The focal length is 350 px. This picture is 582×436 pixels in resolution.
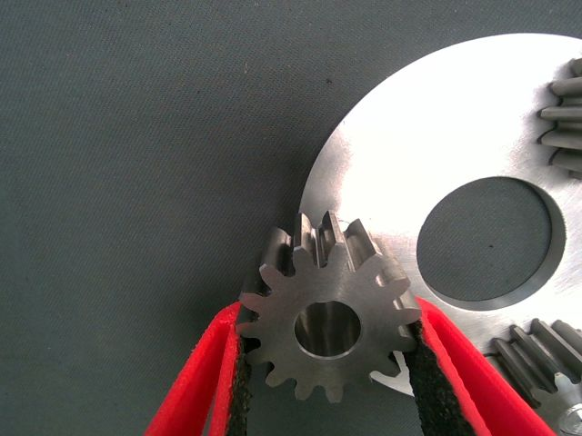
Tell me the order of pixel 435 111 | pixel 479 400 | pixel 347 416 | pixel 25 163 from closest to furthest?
1. pixel 479 400
2. pixel 435 111
3. pixel 25 163
4. pixel 347 416

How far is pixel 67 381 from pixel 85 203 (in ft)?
0.291

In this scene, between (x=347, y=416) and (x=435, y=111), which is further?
(x=347, y=416)

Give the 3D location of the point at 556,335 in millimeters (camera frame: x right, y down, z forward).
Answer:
(91, 38, 119)

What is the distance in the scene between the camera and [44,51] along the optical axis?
0.122 metres

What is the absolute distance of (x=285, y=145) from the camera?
12.4 cm

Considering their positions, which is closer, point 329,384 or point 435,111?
point 329,384

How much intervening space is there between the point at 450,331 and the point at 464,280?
64 mm

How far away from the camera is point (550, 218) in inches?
4.92

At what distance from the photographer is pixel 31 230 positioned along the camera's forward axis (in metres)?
0.141

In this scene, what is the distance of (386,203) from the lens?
122 millimetres

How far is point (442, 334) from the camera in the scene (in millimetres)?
80

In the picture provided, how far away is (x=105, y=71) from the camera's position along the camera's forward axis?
0.122 m

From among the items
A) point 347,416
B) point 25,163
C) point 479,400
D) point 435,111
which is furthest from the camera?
point 347,416

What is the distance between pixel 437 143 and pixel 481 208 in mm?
31

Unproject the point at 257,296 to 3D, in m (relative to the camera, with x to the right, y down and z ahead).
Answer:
(-0.008, 0.016, 0.077)

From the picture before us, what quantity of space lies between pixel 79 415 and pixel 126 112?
0.145 meters

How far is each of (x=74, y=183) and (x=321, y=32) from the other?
0.107 meters

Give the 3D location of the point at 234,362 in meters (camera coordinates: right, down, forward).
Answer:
(-0.012, 0.028, 0.071)

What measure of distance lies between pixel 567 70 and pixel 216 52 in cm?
11.0

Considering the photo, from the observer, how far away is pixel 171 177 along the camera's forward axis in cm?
13.1

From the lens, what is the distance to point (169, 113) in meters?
0.124

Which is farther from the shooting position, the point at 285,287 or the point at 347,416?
the point at 347,416
